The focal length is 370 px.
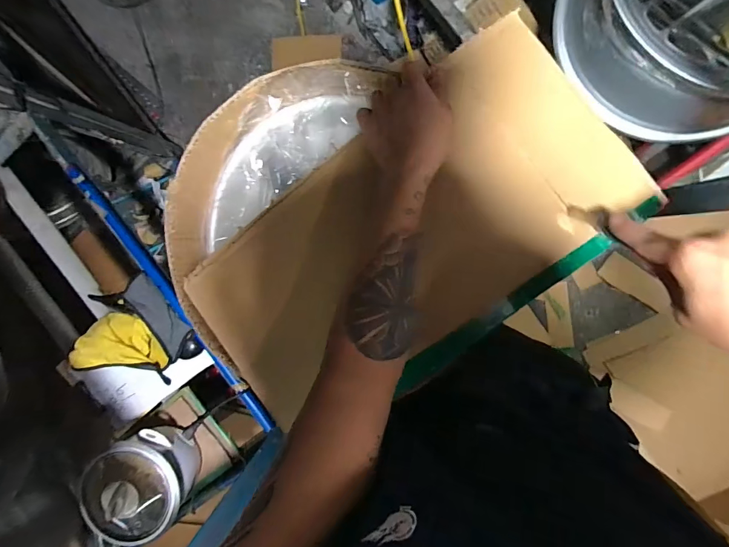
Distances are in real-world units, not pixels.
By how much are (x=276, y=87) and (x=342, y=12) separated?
128.1 centimetres

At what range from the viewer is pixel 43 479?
108.6 centimetres

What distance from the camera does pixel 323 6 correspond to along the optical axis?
4.849 feet

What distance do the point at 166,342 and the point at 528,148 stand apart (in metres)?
0.847

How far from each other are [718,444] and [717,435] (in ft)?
0.087

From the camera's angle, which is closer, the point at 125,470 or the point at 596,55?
the point at 596,55

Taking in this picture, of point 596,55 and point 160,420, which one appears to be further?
point 160,420

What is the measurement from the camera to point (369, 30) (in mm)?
1352

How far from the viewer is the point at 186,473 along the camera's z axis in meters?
0.833

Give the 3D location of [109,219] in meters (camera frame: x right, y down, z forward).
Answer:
(-0.607, -0.129, 0.887)

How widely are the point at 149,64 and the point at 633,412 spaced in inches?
94.39

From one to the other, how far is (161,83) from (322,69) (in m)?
1.520

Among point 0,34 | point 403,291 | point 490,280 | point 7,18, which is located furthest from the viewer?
point 7,18

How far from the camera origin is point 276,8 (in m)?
1.613

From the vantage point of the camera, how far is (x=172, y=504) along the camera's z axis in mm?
752

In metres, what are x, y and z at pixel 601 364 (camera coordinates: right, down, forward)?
(0.925, 0.356, 1.460)

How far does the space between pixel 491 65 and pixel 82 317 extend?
1.090m

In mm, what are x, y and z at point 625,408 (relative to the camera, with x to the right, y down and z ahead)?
(986, 511, 1412)

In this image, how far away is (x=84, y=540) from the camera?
90.5cm

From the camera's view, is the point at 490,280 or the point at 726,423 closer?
the point at 490,280

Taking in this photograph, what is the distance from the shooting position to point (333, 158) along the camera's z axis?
457mm

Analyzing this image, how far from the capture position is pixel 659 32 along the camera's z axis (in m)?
0.551

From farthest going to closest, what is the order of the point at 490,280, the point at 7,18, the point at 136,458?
the point at 7,18 → the point at 136,458 → the point at 490,280
